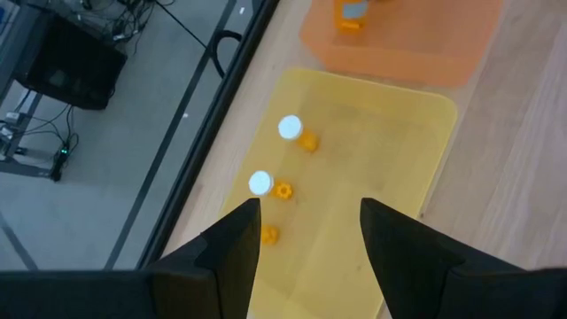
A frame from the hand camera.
Input: Would a 15 centimeters advance of the TCP along its approach vector fall short of the yellow bin located at (381, 124)?
Output: Yep.
Input: State whether the yellow bin located at (381, 124) appears left or right of the gripper. Use a full sentence.
Output: In this image, the yellow bin located at (381, 124) sits on the gripper's right.
Input: Please report the left/right offset of the small bottle located at (292, 129) from the gripper. Measure in centimetres. Use a full sentence.
Output: The lateral offset of the small bottle located at (292, 129) from the gripper fingertips is 0.4 centimeters left.
Input: The small bottle located at (292, 129) — how far ahead of the fingertips along the approach axis in centimetres? Use a full sentence.
Output: To be level with the small bottle located at (292, 129), the gripper must still advance 20.2 centimeters.
